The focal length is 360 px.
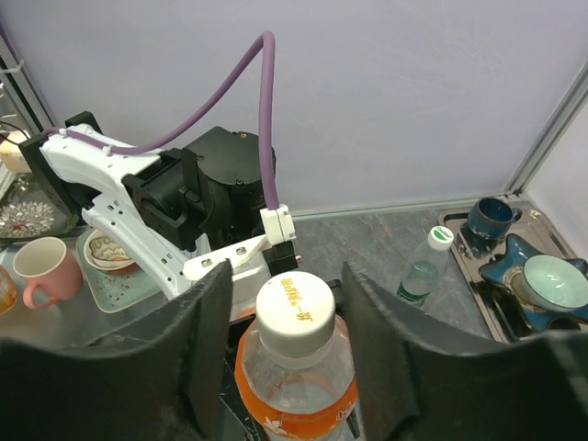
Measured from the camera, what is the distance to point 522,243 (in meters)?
0.728

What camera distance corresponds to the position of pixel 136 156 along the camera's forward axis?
36.6cm

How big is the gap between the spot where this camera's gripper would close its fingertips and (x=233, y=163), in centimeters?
12.3

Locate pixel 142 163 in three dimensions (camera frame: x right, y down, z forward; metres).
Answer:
(-0.147, -0.057, 0.353)

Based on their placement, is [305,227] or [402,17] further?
[305,227]

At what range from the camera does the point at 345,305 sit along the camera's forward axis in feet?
0.429

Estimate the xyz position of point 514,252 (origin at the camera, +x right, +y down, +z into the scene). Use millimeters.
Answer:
(447, 62, 715)

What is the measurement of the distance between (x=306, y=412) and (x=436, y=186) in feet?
2.755

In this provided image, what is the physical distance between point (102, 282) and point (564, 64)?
0.978 meters

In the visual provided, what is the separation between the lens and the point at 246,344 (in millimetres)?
170

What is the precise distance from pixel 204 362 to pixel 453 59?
2.353 ft

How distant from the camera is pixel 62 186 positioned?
1.493 ft

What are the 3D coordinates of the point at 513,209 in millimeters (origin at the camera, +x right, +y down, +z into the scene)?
(469, -24, 757)

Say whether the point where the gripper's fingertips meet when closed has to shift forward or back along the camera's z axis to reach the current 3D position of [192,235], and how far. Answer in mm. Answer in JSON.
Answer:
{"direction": "forward", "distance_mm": 181}

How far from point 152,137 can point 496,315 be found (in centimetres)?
72.6

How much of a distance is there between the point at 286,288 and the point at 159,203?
21.8 centimetres

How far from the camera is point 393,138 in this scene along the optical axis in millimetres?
762

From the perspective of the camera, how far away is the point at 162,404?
0.063m

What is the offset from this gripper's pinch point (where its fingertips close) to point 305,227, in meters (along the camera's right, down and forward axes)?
(0.031, -0.007, 0.652)

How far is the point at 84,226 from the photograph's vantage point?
778 mm

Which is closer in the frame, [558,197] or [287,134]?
[287,134]

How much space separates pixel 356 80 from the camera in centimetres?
65.1

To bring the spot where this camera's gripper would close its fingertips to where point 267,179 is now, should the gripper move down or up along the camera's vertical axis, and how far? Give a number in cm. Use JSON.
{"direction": "up", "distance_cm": 4.4}

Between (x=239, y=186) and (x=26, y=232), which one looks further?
(x=26, y=232)

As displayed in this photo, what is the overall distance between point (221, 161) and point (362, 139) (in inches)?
21.83

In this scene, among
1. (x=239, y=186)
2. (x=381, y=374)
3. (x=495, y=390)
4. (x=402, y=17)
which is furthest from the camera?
(x=402, y=17)

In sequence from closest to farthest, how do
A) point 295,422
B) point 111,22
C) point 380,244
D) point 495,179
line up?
point 295,422 < point 111,22 < point 380,244 < point 495,179
